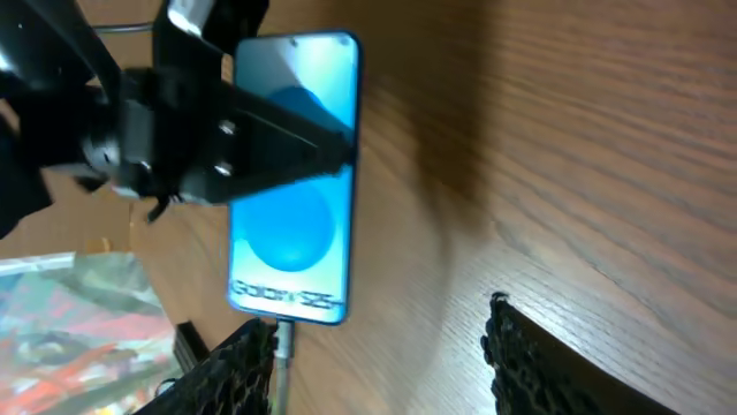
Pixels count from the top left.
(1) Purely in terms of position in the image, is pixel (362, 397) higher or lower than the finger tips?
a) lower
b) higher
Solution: a
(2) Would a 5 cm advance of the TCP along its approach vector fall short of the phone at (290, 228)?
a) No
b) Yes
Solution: b
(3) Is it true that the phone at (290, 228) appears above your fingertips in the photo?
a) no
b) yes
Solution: b
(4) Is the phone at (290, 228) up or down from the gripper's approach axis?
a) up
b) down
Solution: b
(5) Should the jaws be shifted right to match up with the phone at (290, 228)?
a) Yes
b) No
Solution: b
